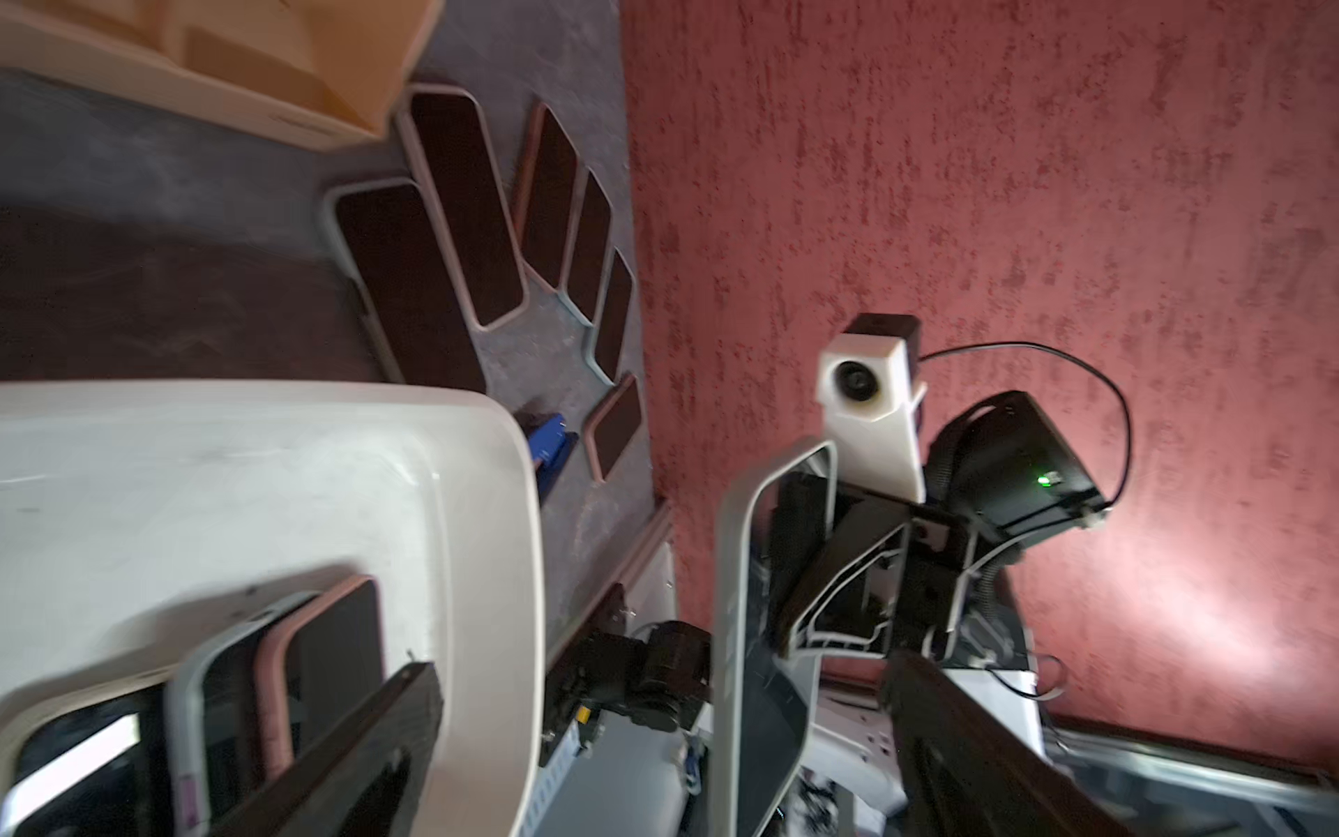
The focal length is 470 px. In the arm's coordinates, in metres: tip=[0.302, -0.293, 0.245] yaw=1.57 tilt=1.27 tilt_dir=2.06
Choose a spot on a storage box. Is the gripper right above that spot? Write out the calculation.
Storage box: at (290, 71)
Going straight down, the gripper lands at: (73, 564)
Error right in the image ≈ 0.065 m
Error up in the image ≈ 0.209 m
Image right, in the arm's axes = (cos(yaw), sin(yaw)) = (cos(1.57), sin(1.57)) = (0.001, 1.000)
Image up, in the arm's axes = (-sin(yaw), cos(yaw)) = (-1.000, 0.001)
Move = error right * image right + error up * image up = 0.065 * (0.001, 1.000) + 0.209 * (-1.000, 0.001) = (-0.209, 0.065) m
New position = tip + move = (0.302, -0.293) + (-0.209, 0.065) = (0.093, -0.228) m
Length of the move = sqrt((-0.209)^2 + 0.065^2) = 0.219 m
Lined up (within 0.02 m)? 0.219 >= 0.02, so no
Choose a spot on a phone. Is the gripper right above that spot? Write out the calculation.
Phone: at (439, 120)
Going straight down, the gripper lands at: (73, 564)
Error right in the image ≈ 0.156 m
Error up in the image ≈ 0.236 m
Image right, in the arm's axes = (cos(yaw), sin(yaw)) = (cos(1.57), sin(1.57)) = (0.001, 1.000)
Image up, in the arm's axes = (-sin(yaw), cos(yaw)) = (-1.000, 0.001)
Move = error right * image right + error up * image up = 0.156 * (0.001, 1.000) + 0.236 * (-1.000, 0.001) = (-0.236, 0.156) m
New position = tip + move = (0.302, -0.293) + (-0.236, 0.156) = (0.066, -0.137) m
Length of the move = sqrt((-0.236)^2 + 0.156^2) = 0.283 m
Lined up (within 0.02 m)? 0.283 >= 0.02, so no
